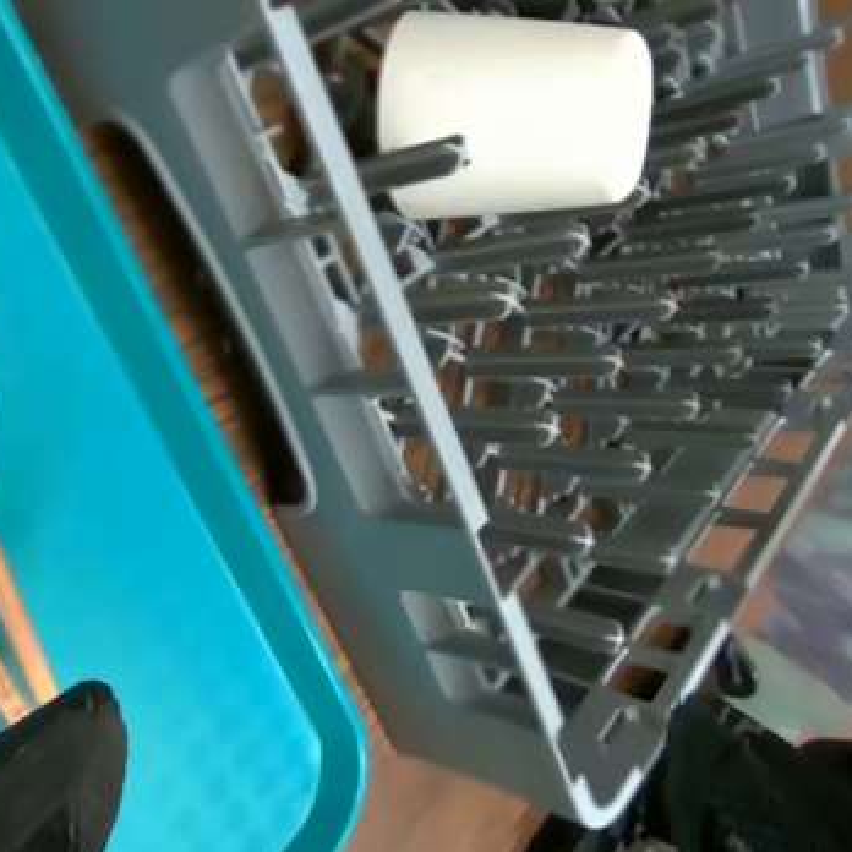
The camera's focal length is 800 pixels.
In order to align with the teal tray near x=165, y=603, should the arm translate left or right?
Left
Which direction along the image's vertical axis must the gripper shift to point at the small white cup?
Up
For alignment with the small white cup, is a left correction of the hand required?
No
Forward gap along the gripper's axis between gripper tips and the grey dish rack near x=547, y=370?
10.2 in
For the grey dish rack, what's the left/right correction for the gripper?
Right 2.6 in
